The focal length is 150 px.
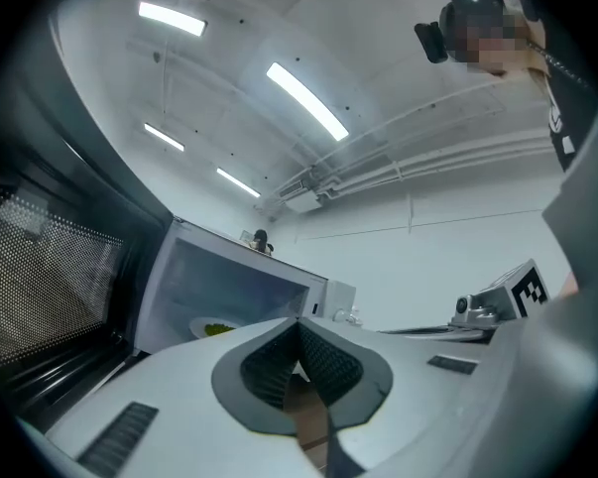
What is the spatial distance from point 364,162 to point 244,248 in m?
2.864

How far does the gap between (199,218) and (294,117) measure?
338.1 centimetres

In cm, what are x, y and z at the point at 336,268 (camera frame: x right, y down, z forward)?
(63.2, 49.3, 244.3)

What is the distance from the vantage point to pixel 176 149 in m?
3.005

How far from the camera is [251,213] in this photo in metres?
4.598

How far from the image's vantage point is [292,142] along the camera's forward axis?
2.583 meters

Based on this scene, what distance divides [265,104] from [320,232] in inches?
104.07

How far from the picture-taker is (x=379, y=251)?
2.013 m

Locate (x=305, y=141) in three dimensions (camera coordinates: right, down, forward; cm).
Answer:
(12.6, -181.4, 248.6)

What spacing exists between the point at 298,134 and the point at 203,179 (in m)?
3.020

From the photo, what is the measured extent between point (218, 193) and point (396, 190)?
440.3 cm

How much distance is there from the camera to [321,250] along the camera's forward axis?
288.0 cm

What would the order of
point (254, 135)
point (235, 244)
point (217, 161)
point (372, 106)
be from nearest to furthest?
point (235, 244) → point (372, 106) → point (254, 135) → point (217, 161)

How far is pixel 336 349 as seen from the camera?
61mm

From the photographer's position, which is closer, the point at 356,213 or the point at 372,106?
the point at 372,106

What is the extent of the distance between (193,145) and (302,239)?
12.148ft

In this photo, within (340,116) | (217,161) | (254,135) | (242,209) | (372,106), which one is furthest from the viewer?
(242,209)

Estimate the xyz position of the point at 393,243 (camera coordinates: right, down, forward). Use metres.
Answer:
(1.325, 0.063, 1.902)

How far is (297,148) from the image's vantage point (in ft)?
8.685

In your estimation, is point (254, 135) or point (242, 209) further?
point (242, 209)

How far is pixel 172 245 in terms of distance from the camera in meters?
0.198

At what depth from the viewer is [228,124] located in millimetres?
2493

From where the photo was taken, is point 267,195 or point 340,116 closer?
point 340,116
